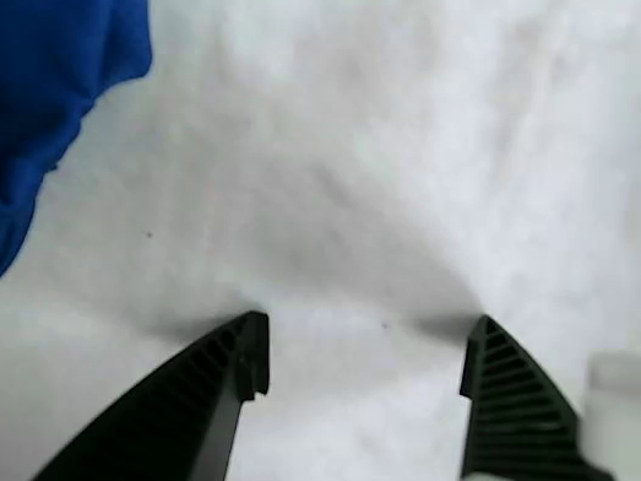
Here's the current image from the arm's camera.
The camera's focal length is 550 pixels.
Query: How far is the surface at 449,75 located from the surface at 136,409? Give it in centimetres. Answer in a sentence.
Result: The Euclidean distance from the surface at 449,75 to the surface at 136,409 measures 7.9 centimetres.
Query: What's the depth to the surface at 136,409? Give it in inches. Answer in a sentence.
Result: From the viewpoint of this photo, the surface at 136,409 is 3.7 inches away.
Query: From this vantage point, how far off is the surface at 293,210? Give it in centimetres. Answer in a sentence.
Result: In camera coordinates, the surface at 293,210 has a depth of 10.7 centimetres.
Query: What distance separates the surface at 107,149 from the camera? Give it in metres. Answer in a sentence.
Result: From the viewpoint of this photo, the surface at 107,149 is 0.099 metres away.
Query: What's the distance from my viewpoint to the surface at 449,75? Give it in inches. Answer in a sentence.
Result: The camera sees the surface at 449,75 at a depth of 3.8 inches.
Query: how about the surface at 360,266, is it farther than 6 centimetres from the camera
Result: yes
